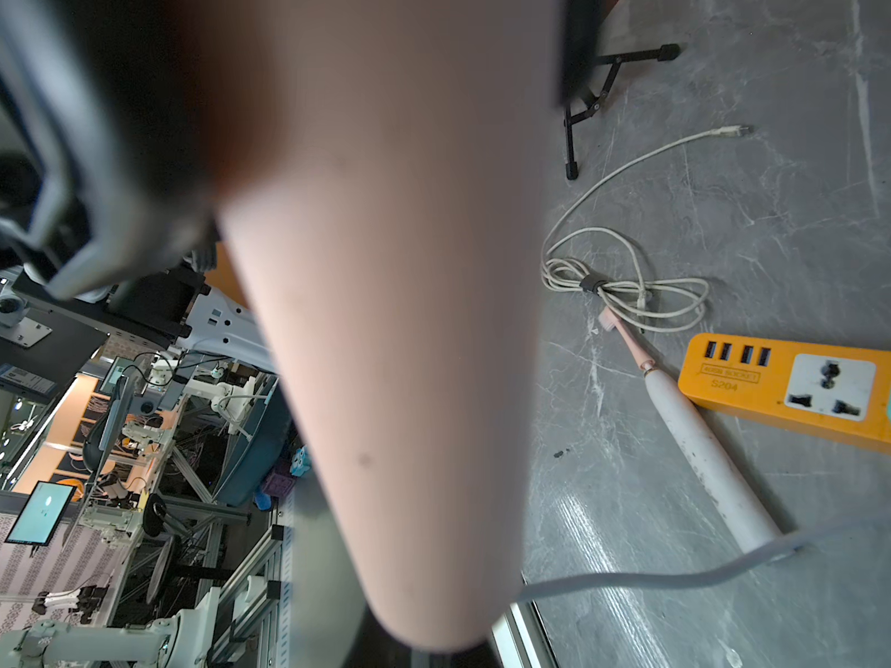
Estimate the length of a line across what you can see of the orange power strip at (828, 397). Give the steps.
Actual span ≈ 5.4 cm
Endpoints: (819, 436), (842, 347)
Span in the image = √((842 - 819)² + (436 - 347)²) = 92 px
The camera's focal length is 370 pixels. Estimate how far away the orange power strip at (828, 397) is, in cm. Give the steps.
Distance = focal length · actual span / span in the image = 370 · 5.4 / 92 = 21.7 cm
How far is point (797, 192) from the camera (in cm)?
30.4
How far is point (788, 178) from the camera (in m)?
0.313
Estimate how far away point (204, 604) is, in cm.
87.7
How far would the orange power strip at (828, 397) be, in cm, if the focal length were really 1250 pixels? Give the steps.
Distance = focal length · actual span / span in the image = 1250 · 5.4 / 92 = 73.4 cm
